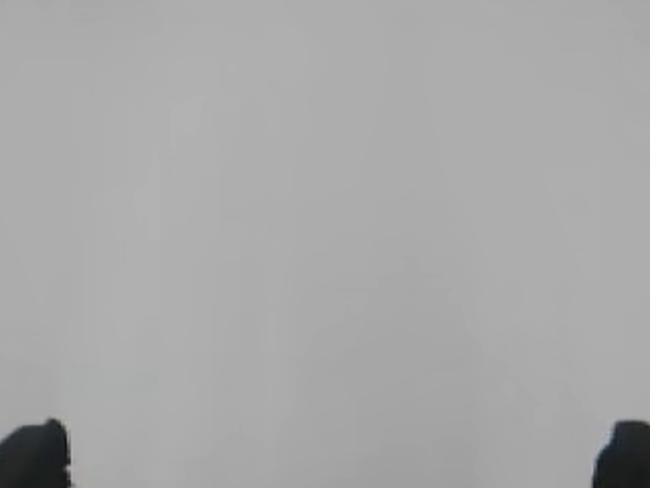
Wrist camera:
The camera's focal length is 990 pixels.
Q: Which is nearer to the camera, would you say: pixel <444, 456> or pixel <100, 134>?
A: pixel <444, 456>
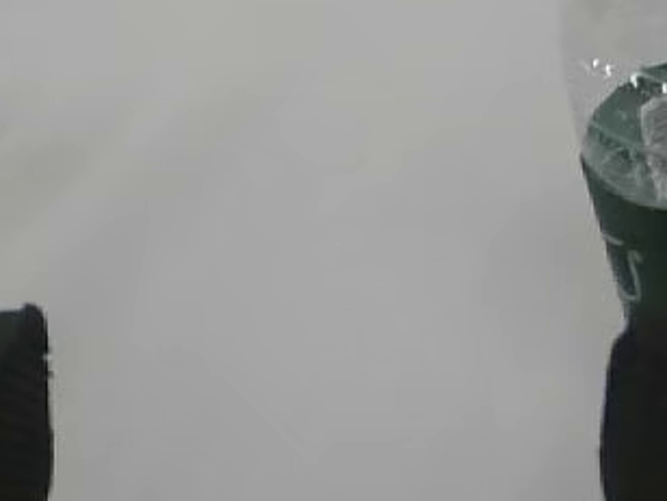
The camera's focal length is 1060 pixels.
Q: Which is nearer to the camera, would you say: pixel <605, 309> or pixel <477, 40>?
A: pixel <605, 309>
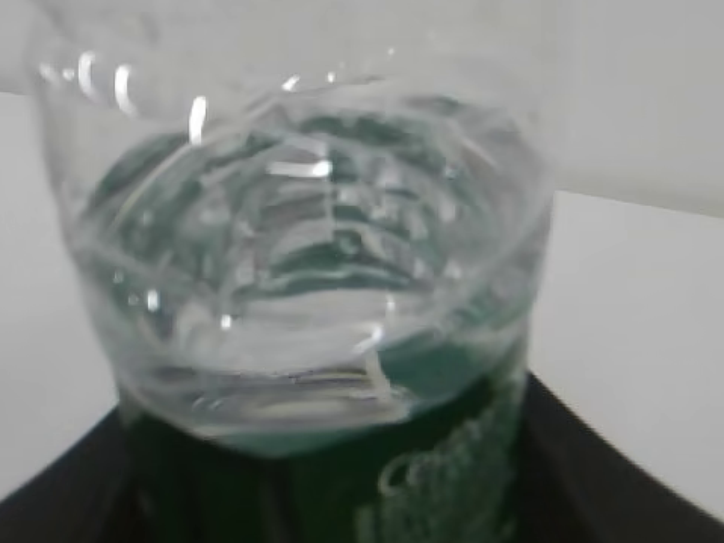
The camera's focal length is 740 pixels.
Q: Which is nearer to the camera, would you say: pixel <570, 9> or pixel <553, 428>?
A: pixel <553, 428>
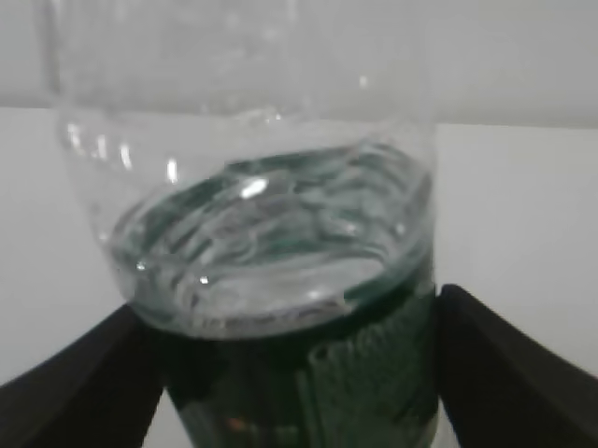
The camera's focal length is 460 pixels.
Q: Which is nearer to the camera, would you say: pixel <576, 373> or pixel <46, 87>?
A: pixel <576, 373>
